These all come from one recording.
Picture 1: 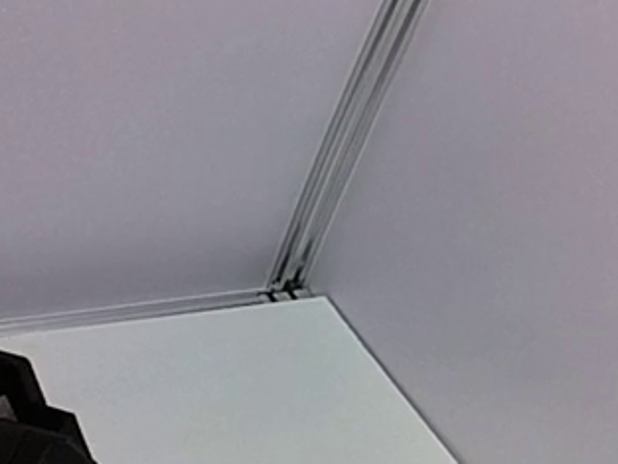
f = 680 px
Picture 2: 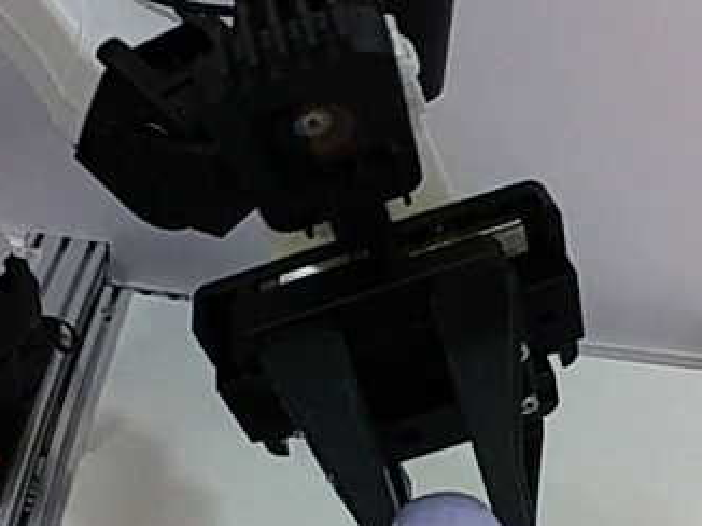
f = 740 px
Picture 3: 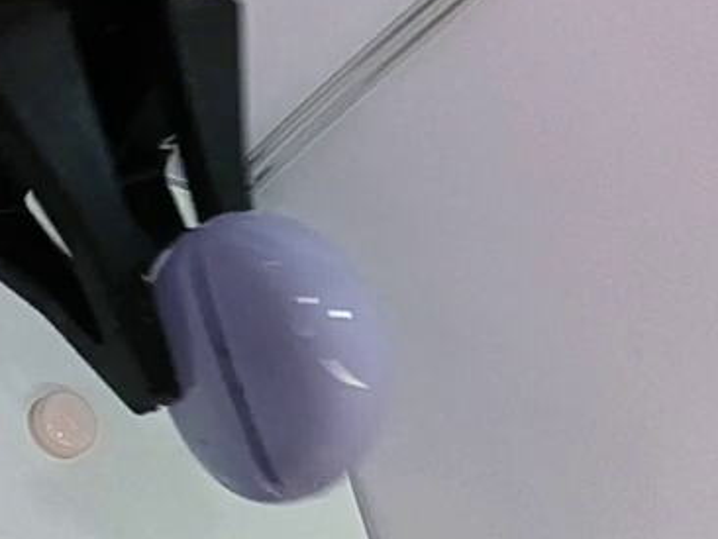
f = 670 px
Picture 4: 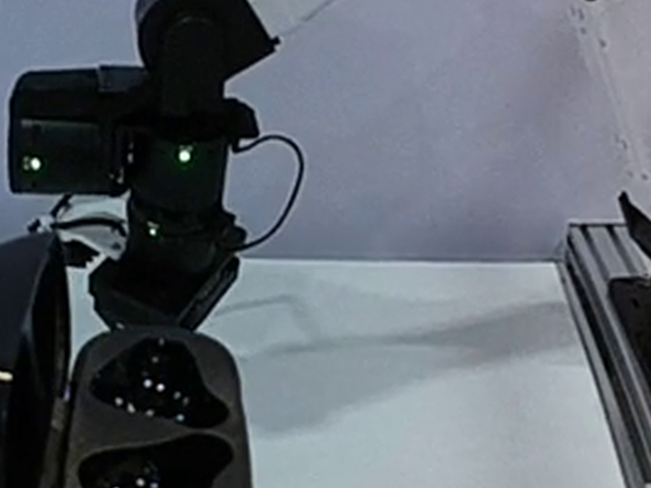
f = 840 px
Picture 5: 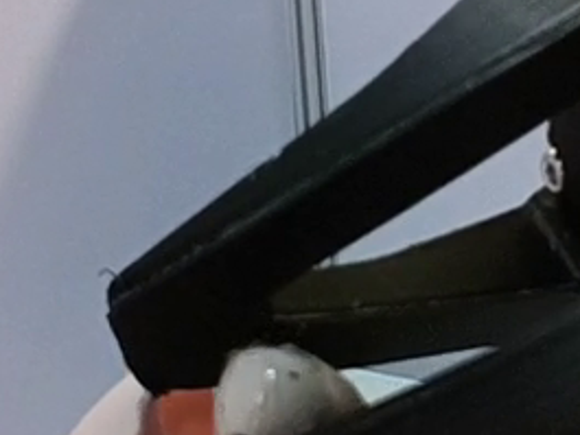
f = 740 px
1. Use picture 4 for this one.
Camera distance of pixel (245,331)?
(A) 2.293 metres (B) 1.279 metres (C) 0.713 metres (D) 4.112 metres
C
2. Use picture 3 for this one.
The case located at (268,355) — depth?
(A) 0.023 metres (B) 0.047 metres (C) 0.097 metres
C
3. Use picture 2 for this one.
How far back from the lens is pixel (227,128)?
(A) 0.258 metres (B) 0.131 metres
B
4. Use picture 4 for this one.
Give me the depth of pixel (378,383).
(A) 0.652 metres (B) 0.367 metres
A
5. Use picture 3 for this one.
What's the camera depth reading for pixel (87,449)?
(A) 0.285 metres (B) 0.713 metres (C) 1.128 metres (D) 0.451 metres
D
